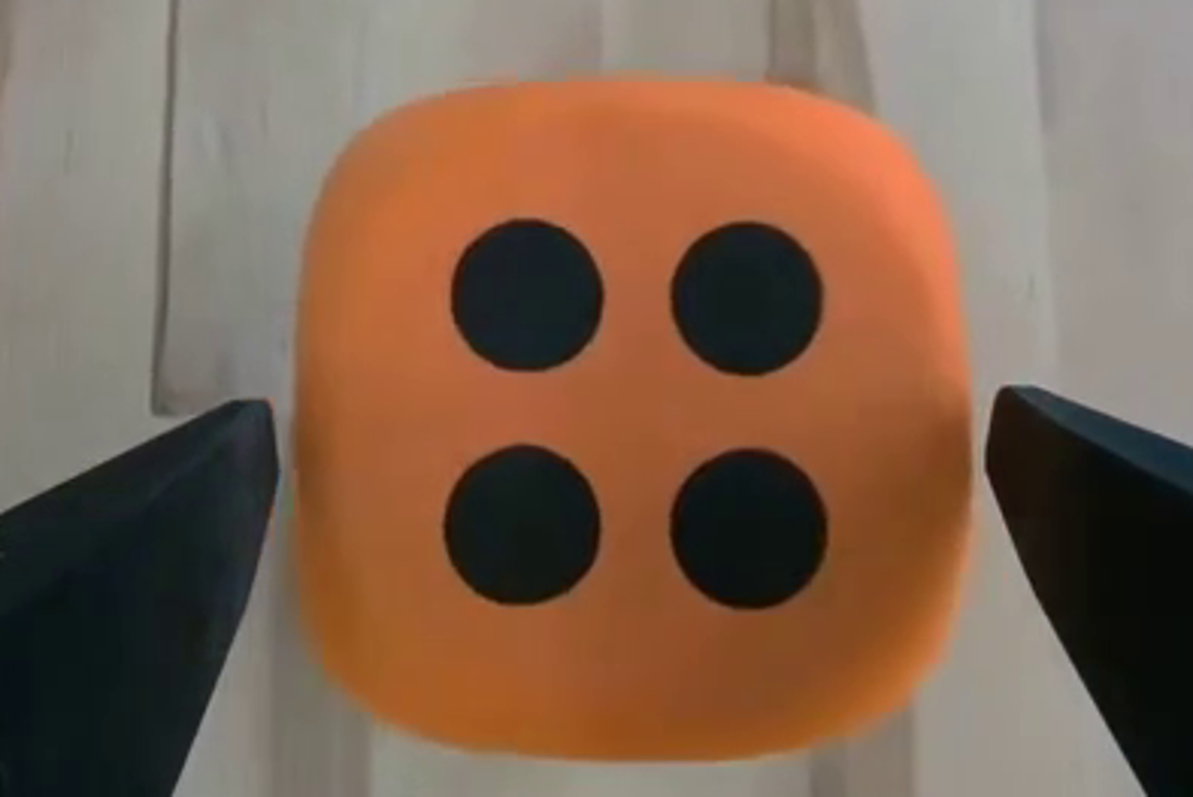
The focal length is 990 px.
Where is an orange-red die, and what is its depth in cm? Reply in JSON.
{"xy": [637, 383], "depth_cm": 10.9}
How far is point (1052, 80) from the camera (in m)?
0.198
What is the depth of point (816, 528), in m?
0.108
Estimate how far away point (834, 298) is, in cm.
11.1
